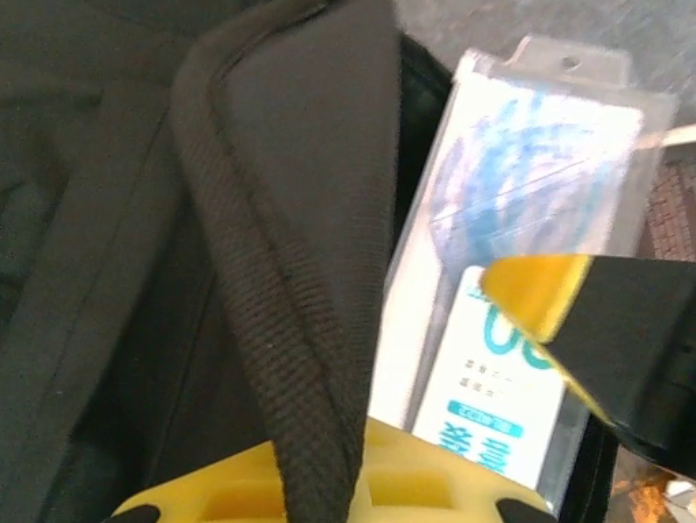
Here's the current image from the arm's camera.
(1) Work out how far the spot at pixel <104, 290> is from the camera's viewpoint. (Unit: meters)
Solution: 0.228
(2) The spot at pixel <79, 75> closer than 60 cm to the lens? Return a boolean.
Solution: true
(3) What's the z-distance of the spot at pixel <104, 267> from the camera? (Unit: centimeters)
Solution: 23.0
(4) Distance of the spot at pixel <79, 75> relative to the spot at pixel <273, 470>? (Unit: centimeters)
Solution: 25.5
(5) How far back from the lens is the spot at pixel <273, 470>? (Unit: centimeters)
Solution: 7.2
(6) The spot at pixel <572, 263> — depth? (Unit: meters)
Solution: 0.189
